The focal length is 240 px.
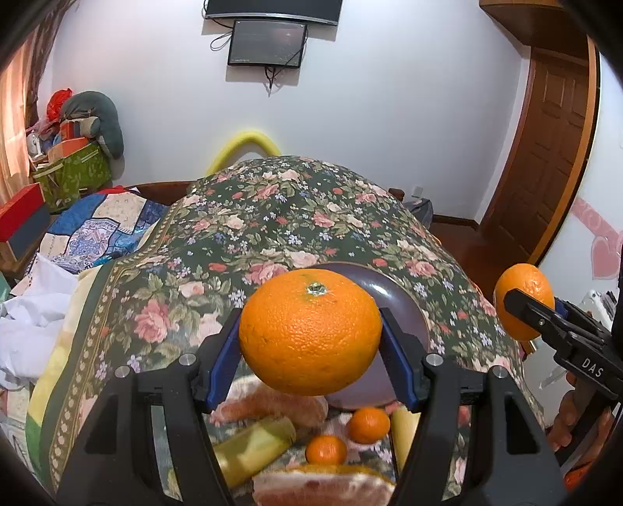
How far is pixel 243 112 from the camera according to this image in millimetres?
1167

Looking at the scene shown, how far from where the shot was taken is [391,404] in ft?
0.636

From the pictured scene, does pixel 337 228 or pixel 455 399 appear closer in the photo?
pixel 455 399

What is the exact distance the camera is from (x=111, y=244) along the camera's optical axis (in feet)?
1.815

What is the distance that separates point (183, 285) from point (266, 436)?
0.201 meters

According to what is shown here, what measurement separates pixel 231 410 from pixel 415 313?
23.7 cm

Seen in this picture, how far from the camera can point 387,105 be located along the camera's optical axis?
1.259 m

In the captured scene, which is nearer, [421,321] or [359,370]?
[359,370]

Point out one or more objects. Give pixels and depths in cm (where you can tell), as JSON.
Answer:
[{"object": "wooden door", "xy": [552, 155]}, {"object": "purple plate", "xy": [404, 307], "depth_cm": 28.6}, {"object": "yellow cylindrical fruit", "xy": [253, 449], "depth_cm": 12.6}]

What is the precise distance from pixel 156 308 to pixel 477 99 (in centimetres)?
214.6

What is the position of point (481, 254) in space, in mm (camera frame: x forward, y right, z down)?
(1719, 1479, 32)

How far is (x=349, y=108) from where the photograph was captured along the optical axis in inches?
49.25

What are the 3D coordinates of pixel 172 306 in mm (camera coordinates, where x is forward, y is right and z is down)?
(232, -158, 63)

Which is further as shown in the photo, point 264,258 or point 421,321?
point 264,258

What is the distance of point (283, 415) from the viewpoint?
16.2cm

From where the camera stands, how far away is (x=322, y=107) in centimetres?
122.8

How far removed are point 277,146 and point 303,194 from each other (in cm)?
95.5

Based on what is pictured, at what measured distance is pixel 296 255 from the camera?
1.290 feet
